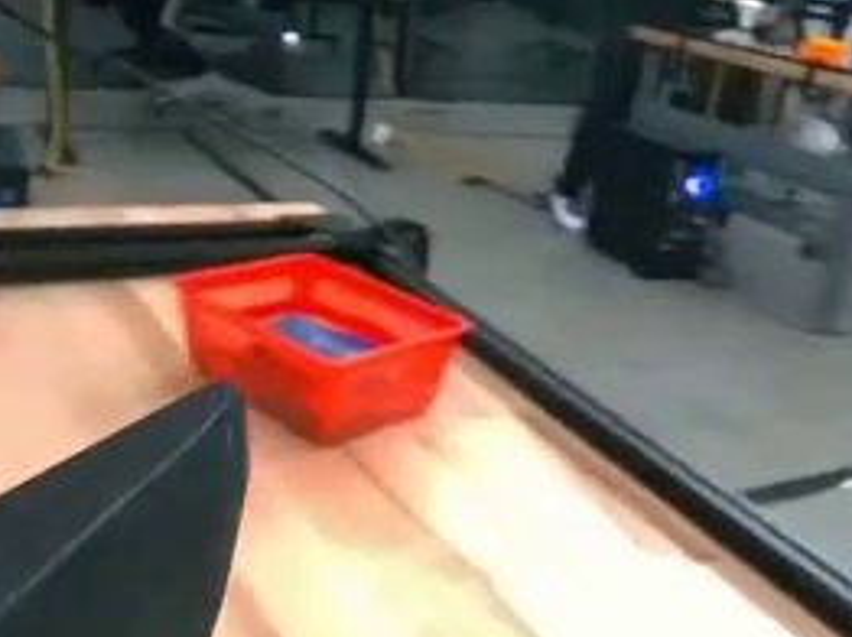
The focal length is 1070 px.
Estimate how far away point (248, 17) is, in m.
4.744
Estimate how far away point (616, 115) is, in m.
3.916
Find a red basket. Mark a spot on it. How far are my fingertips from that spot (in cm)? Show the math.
Where the fingertips would meet: at (610, 439), depth: about 10.9 cm
Red basket: at (300, 352), depth: about 57.9 cm
Forward = object depth - fingertip depth = 57.9 - 10.9 = 47.0 cm
Right of the fingertips: about -12.3 cm
Down from the fingertips: about 3.3 cm
Total distance = sqrt(forward^2 + right^2 + down^2) = sqrt(47.0^2 + (-12.3)^2 + 3.3^2) = 48.7 cm
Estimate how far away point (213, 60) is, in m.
4.738
